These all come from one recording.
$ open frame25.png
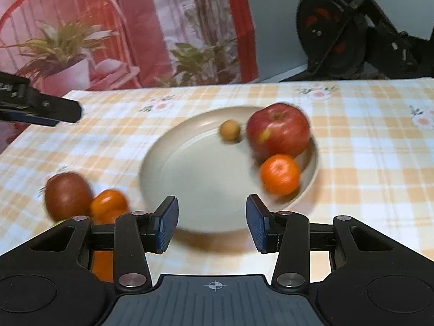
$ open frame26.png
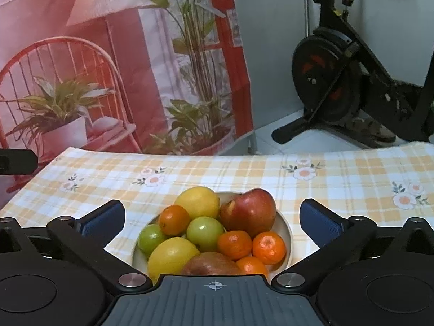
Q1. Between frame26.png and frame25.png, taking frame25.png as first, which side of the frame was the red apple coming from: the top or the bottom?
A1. the top

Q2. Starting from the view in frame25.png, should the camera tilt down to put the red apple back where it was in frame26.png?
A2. no

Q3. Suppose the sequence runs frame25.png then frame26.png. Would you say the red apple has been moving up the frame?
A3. no

